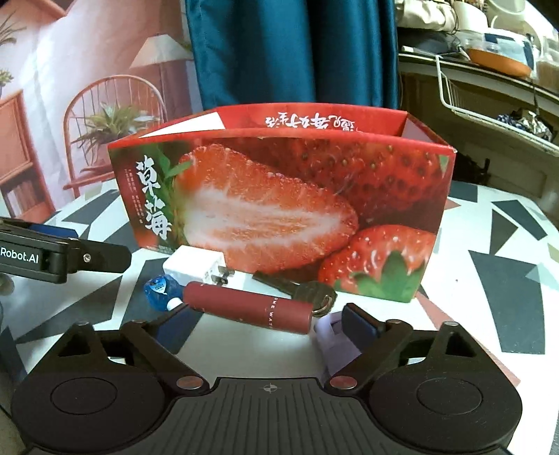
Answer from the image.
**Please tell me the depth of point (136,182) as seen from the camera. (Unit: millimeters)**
229 mm

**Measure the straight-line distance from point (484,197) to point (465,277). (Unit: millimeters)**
273 mm

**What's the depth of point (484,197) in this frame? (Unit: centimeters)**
34.9 cm

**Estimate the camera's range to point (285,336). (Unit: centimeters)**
18.1 cm

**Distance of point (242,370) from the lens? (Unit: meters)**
0.161 m

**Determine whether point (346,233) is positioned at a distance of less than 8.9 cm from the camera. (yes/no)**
no

